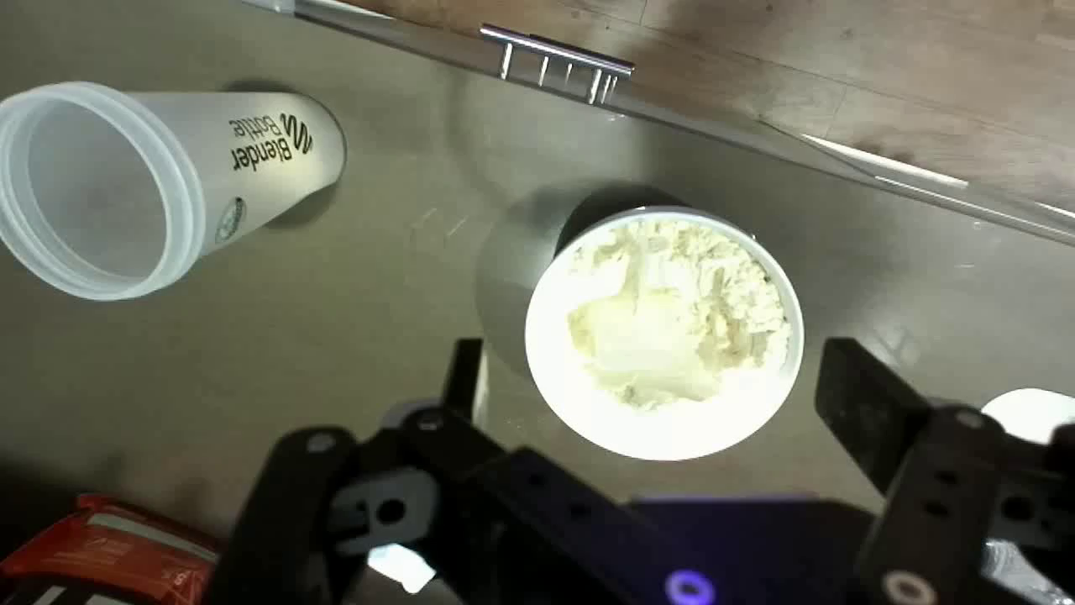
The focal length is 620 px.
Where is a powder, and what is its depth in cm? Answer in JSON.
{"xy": [684, 328], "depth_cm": 36.8}
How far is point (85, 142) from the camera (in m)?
0.28
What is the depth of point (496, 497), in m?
0.09
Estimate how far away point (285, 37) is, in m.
0.40
